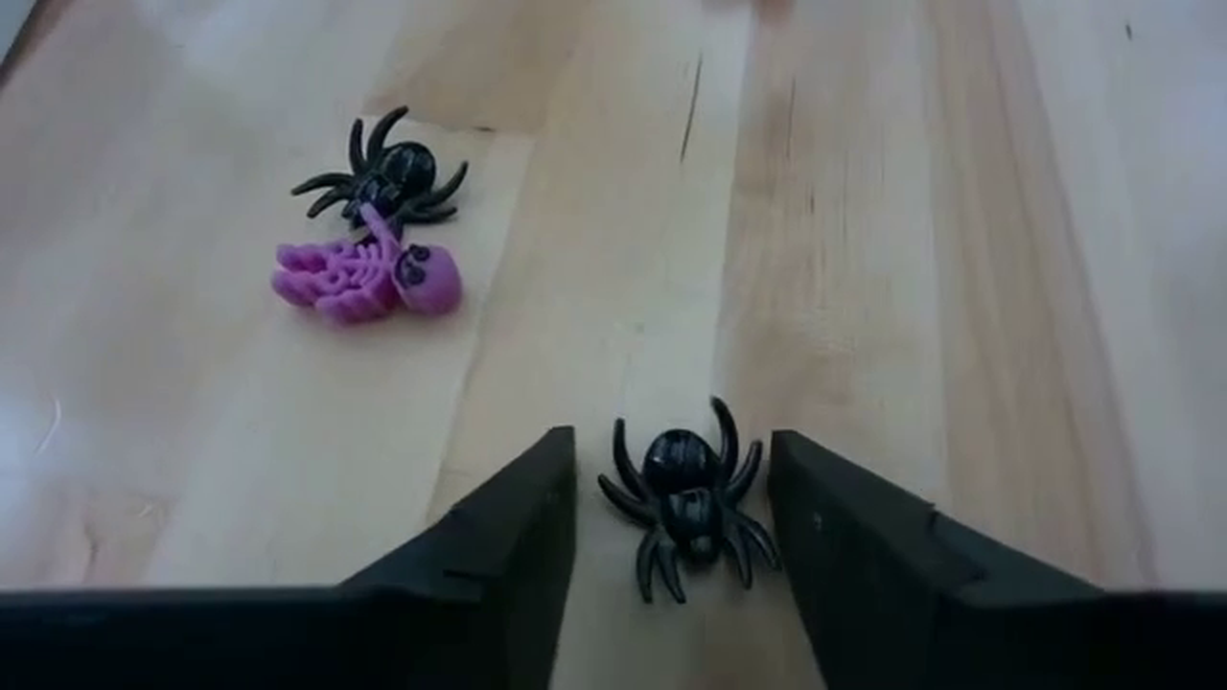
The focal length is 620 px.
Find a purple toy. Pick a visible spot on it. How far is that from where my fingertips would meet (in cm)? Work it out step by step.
Where the fingertips would meet: at (676, 459), depth ≈ 11.0 cm
Purple toy: at (347, 278), depth ≈ 11.6 cm
Ahead = object depth − fingertip depth = 11.6 − 11.0 = 0.6 cm
Right of the fingertips ≈ -6.1 cm
Down from the fingertips ≈ -3.3 cm
Straight-line distance = √(ahead² + right² + down²) = √(0.6² + (-6.1)² + (-3.3)²) = 7.0 cm
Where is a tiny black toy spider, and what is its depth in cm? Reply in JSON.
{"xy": [687, 489], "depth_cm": 10.5}
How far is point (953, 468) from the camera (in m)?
0.11
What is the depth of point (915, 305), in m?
0.12
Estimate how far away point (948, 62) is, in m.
0.15
